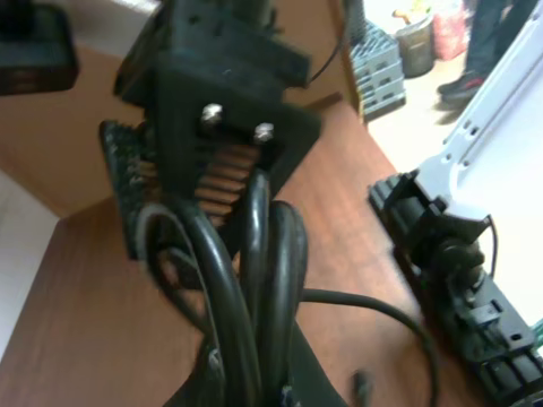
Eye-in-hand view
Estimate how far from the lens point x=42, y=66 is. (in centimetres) 13.5
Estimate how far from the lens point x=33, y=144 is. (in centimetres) 84.2
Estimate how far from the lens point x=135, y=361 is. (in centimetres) 55.9
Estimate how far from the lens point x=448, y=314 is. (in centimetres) 40.0
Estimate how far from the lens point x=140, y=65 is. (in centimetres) 13.1
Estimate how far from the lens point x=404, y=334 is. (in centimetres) 43.5
